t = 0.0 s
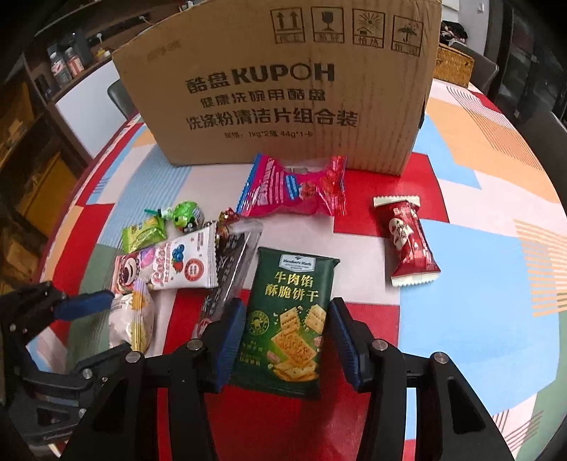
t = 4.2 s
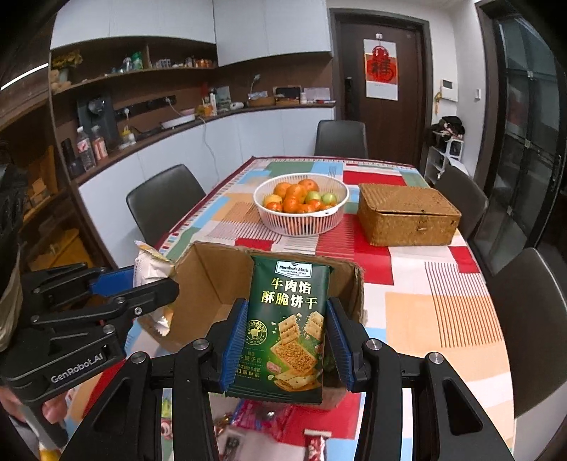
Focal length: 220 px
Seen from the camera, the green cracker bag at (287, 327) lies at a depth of 10.4 centimeters.
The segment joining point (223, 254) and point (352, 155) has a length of 143.8 centimeters.
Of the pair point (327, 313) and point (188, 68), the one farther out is point (188, 68).
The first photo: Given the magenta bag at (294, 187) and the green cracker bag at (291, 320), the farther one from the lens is the magenta bag.
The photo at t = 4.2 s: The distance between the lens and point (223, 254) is 28.9 centimeters.
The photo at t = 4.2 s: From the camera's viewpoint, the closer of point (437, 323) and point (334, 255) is point (437, 323).
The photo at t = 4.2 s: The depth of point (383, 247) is 47.6 centimeters.
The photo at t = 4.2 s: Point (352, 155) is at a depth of 144.0 centimeters.
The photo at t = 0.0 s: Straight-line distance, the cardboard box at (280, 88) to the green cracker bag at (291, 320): 13.9 centimeters.
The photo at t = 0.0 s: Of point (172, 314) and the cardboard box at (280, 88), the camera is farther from point (172, 314).
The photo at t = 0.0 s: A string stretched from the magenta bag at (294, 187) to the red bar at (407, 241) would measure 7.9 centimeters.
